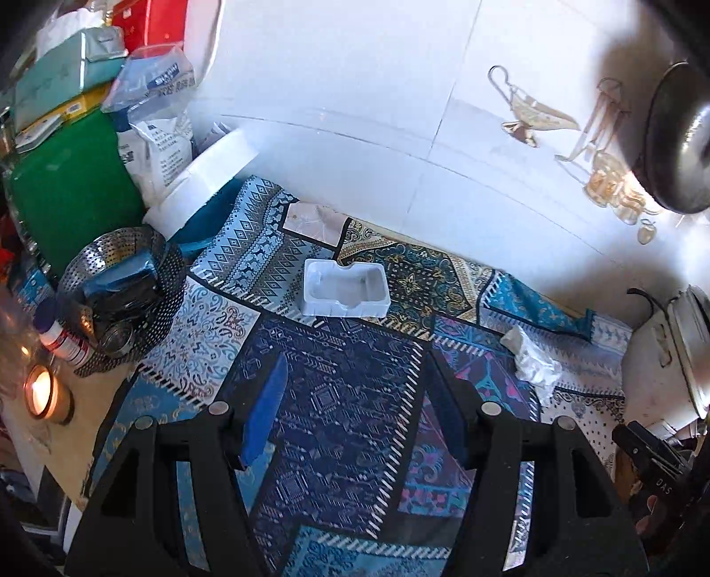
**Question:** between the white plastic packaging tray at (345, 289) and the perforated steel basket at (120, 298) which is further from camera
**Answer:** The white plastic packaging tray sits farther back.

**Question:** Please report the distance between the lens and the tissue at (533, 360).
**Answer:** About 32 centimetres from the camera.

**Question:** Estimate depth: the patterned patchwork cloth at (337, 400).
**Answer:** Maybe 28 centimetres.

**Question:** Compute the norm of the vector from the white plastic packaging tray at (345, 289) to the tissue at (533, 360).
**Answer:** 29 centimetres or so.

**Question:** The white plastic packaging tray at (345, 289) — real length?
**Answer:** I make the white plastic packaging tray at (345, 289) about 11 centimetres.

